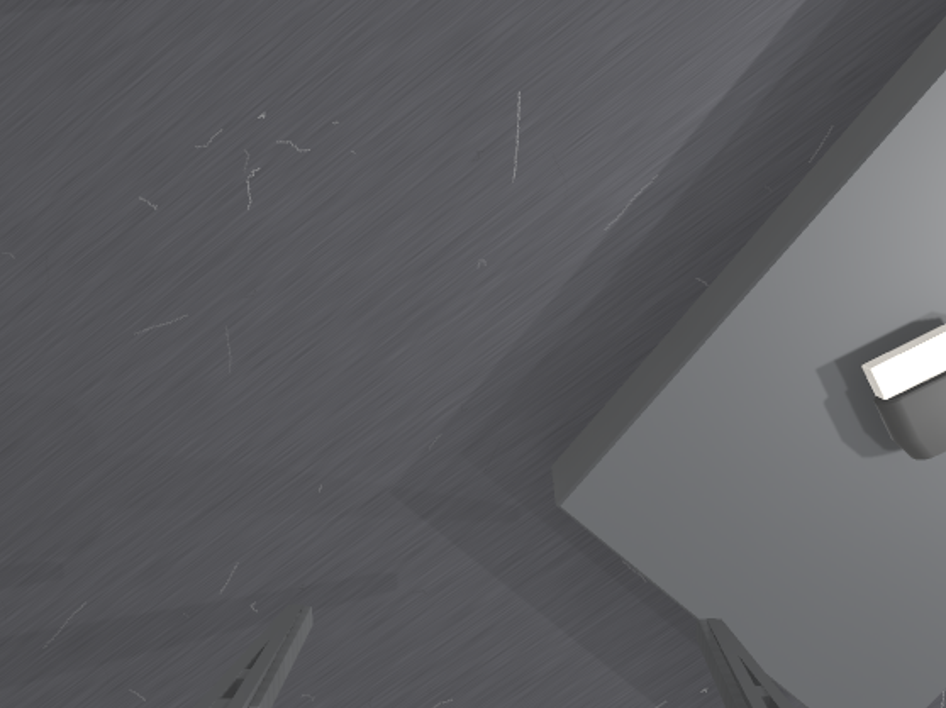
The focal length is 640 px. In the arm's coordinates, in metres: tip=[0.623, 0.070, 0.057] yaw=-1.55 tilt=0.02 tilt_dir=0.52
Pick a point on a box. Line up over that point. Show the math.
Box: pixel (789, 417)
Going straight down, the gripper lands at: (508, 524)
Offset right in the picture ≈ 0.073 m
Offset up in the picture ≈ 0.046 m
Picture right, in the arm's axes = (cos(yaw), sin(yaw)) = (cos(-1.55), sin(-1.55)) = (0.021, -1.000)
Picture up, in the arm's axes = (-sin(yaw), cos(yaw)) = (1.000, 0.021)
Move = offset right * picture right + offset up * picture up = 0.073 * (0.021, -1.000) + 0.046 * (1.000, 0.021) = (0.048, -0.072) m
Goal = tip + move = (0.623, 0.070) + (0.048, -0.072) = (0.671, -0.002) m
Length of the move = sqrt(0.048^2 + (-0.072)^2) = 0.087 m
Lined up already (within 0.02 m)? 0.087 >= 0.02, so no
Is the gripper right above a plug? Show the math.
Plug: pixel (940, 390)
Going straight down, the gripper lands at: (508, 524)
Offset right in the picture ≈ 0.105 m
Offset up in the picture ≈ 0.057 m
Picture right, in the arm's axes = (cos(yaw), sin(yaw)) = (cos(-1.55), sin(-1.55)) = (0.021, -1.000)
Picture up, in the arm's axes = (-sin(yaw), cos(yaw)) = (1.000, 0.021)
Move = offset right * picture right + offset up * picture up = 0.105 * (0.021, -1.000) + 0.057 * (1.000, 0.021) = (0.059, -0.104) m
Goal = tip + move = (0.623, 0.070) + (0.059, -0.104) = (0.682, -0.034) m
Length of the move = sqrt(0.059^2 + (-0.104)^2) = 0.120 m
Lined up (within 0.02 m)? 0.120 >= 0.02, so no
